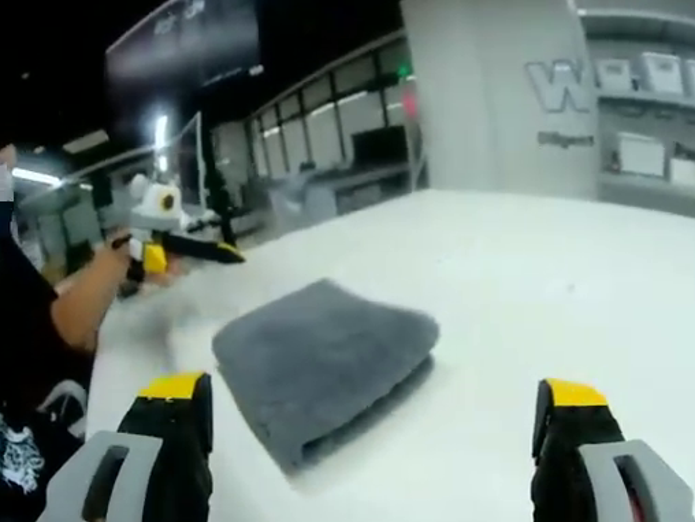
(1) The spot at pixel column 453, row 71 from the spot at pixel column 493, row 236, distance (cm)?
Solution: Straight line: 238.0cm.
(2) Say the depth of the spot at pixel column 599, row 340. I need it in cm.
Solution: Maybe 21.5cm.
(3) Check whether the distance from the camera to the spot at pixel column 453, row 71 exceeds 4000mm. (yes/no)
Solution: no
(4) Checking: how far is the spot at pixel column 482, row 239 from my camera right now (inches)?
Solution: About 21.5in.
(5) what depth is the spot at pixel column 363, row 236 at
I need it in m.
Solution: It's about 0.700m away.
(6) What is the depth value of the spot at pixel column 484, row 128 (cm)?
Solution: Depth: 218.3cm.
